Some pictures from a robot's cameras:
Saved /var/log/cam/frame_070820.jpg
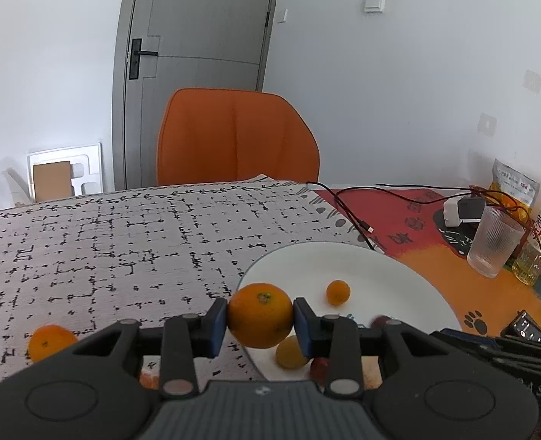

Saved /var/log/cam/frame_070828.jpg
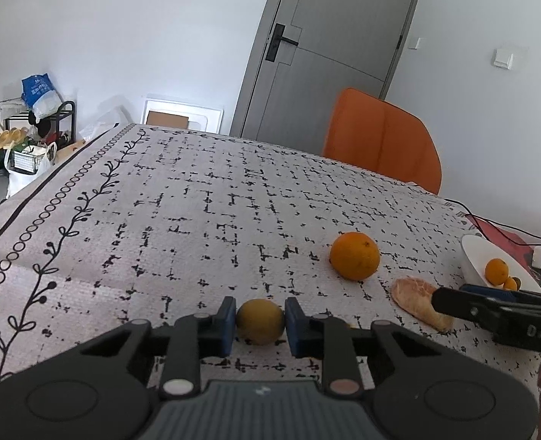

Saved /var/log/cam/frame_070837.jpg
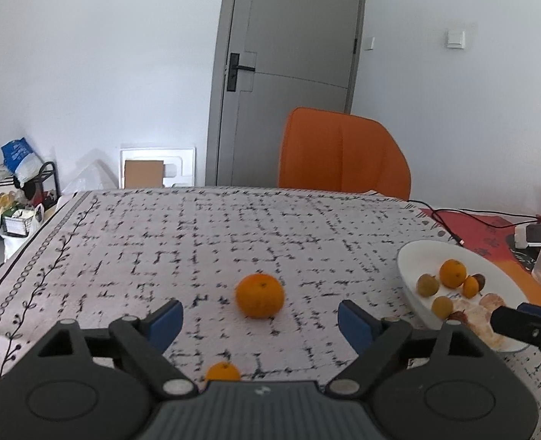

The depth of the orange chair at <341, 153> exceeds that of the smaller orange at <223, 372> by 674 mm.
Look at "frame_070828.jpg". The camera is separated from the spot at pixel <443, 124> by 1140 mm.
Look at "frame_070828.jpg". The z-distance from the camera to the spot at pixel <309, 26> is 1334 mm.
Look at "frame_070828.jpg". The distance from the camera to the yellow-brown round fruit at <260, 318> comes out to 132 mm.
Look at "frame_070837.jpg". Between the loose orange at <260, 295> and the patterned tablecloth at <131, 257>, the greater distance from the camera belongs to the patterned tablecloth.
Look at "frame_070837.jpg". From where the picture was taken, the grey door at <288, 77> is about 1544 mm away.
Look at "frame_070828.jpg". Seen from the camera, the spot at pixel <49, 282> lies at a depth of 132 mm.
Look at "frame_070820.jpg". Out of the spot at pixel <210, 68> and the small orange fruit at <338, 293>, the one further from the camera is the spot at pixel <210, 68>.
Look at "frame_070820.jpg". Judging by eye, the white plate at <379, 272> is 281 mm from the camera.
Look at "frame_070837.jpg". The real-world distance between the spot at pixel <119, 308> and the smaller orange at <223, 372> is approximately 117 mm.
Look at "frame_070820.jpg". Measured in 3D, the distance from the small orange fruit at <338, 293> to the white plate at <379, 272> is 63 mm.
